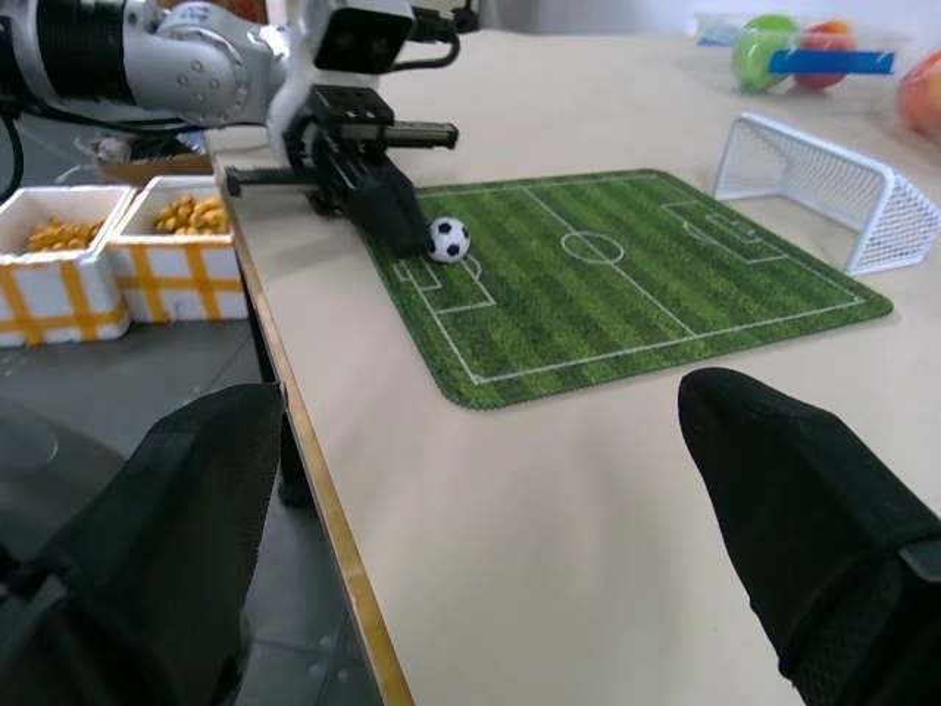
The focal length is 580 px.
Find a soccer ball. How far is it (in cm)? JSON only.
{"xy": [449, 234], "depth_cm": 28.1}
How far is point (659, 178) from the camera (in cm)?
40.5
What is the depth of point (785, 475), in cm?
7.2
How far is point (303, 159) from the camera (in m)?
0.303
